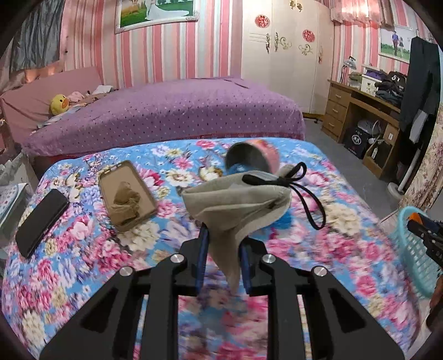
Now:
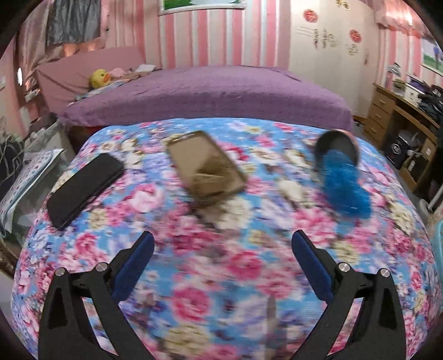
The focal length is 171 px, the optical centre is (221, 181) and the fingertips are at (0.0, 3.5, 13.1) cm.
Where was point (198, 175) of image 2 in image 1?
[111, 206]
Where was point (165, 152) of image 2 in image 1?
[97, 184]
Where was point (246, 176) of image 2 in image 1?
[157, 201]
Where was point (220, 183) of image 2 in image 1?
[125, 212]
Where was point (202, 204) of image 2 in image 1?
[121, 230]
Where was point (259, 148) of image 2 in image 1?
[174, 171]
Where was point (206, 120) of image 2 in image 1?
[135, 148]
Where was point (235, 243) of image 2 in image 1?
[141, 262]
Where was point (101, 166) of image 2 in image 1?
[51, 201]
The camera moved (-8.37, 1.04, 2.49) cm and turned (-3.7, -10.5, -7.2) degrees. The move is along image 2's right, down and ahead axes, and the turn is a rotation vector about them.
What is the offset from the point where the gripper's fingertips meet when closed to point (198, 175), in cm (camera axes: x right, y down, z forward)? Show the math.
Same point in image 1: (111, 206)
Lens distortion: too large to triangulate
Depth ≈ 18.5 cm
Right of the camera = (x − centre x) × depth / focal length = (198 − 221) × 18.5 / 171 = -2.5 cm
Down from the camera = (y − centre y) × depth / focal length = (175 − 181) × 18.5 / 171 = -0.6 cm
From the fingertips = (right, down, depth) − fingertips = (-2.5, -0.6, 18.5) − (0.0, 3.5, 13.1) = (-2.5, -4.1, 5.4) cm
Between the fingers? no
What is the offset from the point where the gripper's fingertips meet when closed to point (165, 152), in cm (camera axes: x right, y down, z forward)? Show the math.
Same point in image 1: (97, 184)
Lens distortion: too large to triangulate
Depth ≈ 26.8 cm
Right of the camera ≈ -9.4 cm
Down from the camera ≈ -4.9 cm
From the fingertips = (right, down, depth) − fingertips = (-9.4, -4.9, 26.8) − (0.0, 3.5, 13.1) = (-9.4, -8.4, 13.7) cm
Between the fingers? no
